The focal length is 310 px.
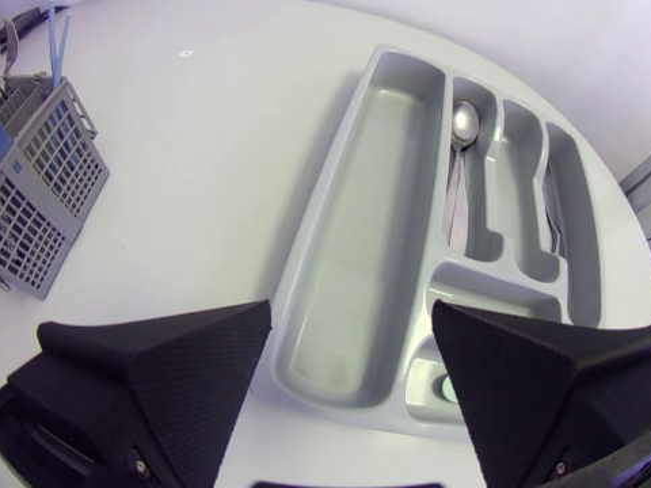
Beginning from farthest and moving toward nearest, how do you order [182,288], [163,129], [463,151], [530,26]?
[530,26]
[463,151]
[163,129]
[182,288]

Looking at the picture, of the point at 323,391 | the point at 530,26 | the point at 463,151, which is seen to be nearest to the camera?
the point at 323,391

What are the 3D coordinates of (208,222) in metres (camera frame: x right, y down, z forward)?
(-0.097, -0.016, 0.241)

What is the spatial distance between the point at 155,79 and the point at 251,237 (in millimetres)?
274

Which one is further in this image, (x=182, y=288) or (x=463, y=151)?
(x=463, y=151)

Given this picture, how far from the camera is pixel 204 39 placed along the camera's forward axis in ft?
1.184

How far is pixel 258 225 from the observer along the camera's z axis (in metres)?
0.246

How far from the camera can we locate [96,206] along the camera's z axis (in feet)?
0.765

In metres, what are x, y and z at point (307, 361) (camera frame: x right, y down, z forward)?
(-0.014, 0.082, 0.205)

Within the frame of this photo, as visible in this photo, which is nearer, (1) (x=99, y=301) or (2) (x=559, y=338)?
(2) (x=559, y=338)

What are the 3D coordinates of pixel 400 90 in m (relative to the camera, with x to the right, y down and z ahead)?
(0.087, -0.184, 0.328)

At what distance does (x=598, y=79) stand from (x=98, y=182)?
0.842 meters

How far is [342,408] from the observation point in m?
0.165

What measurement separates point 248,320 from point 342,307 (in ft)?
0.460

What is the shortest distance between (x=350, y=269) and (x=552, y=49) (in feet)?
1.931

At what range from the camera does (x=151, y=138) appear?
272mm

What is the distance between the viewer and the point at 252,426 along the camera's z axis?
18.1cm

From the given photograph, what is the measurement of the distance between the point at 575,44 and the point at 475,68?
0.816ft

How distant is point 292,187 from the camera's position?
26.5cm

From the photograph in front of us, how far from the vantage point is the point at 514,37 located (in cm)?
40.2

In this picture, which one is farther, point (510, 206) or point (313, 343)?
point (510, 206)

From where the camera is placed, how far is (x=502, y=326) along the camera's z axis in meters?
0.065

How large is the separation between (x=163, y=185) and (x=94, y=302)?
0.402ft
